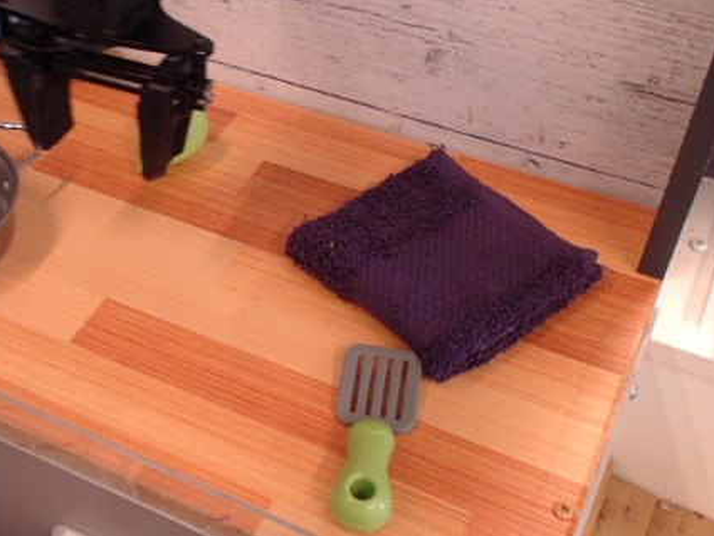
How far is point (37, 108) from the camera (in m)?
0.45
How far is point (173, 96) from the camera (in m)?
0.41
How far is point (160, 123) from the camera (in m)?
0.42
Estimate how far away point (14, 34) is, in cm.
43.3
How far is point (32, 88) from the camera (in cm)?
43.8
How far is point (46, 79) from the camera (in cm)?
44.7
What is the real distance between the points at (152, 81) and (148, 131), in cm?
2.3
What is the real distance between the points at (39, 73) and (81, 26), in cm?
4.0
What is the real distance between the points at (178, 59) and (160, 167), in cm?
4.7
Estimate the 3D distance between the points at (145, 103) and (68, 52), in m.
0.04
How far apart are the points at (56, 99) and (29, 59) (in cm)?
3.4
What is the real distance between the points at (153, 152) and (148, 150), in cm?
0.2
